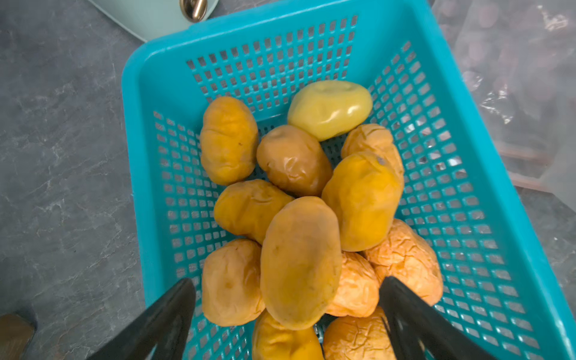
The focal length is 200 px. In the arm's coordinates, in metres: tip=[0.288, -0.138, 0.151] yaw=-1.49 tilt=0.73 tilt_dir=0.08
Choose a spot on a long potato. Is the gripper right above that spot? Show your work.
Long potato: pixel (300, 261)
Going straight down, the gripper lands at: (286, 280)
Error right in the picture: about 0.009 m
Error up in the picture: about 0.011 m
Picture right, in the arm's axes = (cos(yaw), sin(yaw)) = (cos(-1.49), sin(-1.49)) = (0.081, -0.997)
Picture up, in the arm's axes = (-sin(yaw), cos(yaw)) = (0.997, 0.081)
Move = error right * picture right + error up * picture up = 0.009 * (0.081, -0.997) + 0.011 * (0.997, 0.081) = (0.012, -0.008) m
Goal = tip + move = (0.288, -0.138) + (0.012, -0.008) = (0.300, -0.146) m
Length of the move = sqrt(0.012^2 + (-0.008)^2) = 0.014 m
Lined up (within 0.02 m)? 0.014 < 0.02, so yes
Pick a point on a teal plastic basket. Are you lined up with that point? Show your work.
Teal plastic basket: pixel (133, 161)
Going straight down, the gripper lands at: (286, 280)
Error right in the picture: about -0.118 m
Error up in the picture: about 0.079 m
Picture right, in the arm's axes = (cos(yaw), sin(yaw)) = (cos(-1.49), sin(-1.49)) = (0.081, -0.997)
Picture up, in the arm's axes = (-sin(yaw), cos(yaw)) = (0.997, 0.081)
Move = error right * picture right + error up * picture up = -0.118 * (0.081, -0.997) + 0.079 * (0.997, 0.081) = (0.069, 0.124) m
Goal = tip + move = (0.288, -0.138) + (0.069, 0.124) = (0.357, -0.014) m
Length of the move = sqrt(0.069^2 + 0.124^2) = 0.142 m
Lined up (within 0.02 m)? 0.142 >= 0.02, so no
